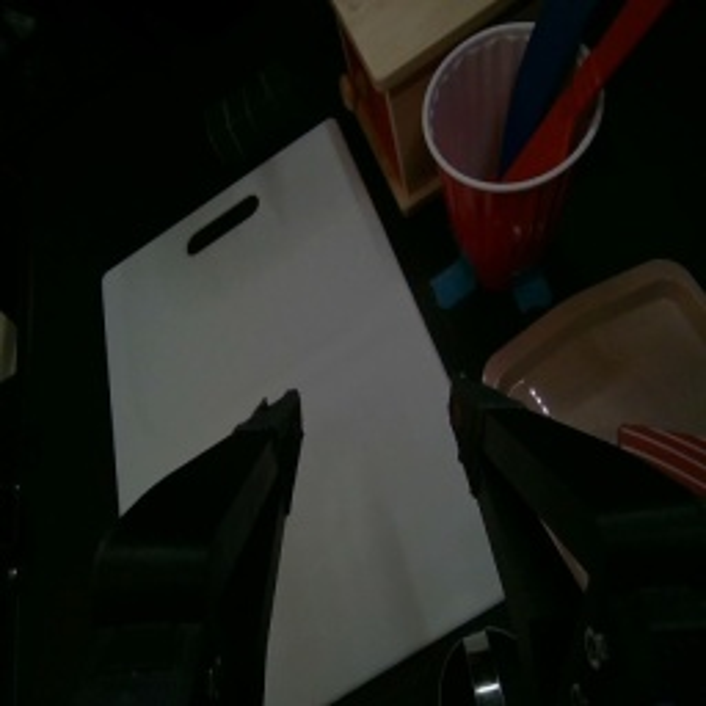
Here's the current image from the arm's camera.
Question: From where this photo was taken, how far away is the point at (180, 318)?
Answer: Approx. 15.9 in

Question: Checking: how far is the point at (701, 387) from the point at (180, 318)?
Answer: Approx. 15.8 in

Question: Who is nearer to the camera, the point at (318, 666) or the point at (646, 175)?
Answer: The point at (318, 666)

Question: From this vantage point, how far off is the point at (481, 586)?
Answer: Approx. 10.2 in

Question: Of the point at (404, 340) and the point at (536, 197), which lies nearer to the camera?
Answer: The point at (536, 197)

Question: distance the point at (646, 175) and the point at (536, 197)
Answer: Approx. 6.2 in

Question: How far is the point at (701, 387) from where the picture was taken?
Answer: Approx. 10.3 in

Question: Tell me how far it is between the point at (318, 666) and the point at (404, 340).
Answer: Approx. 6.9 in

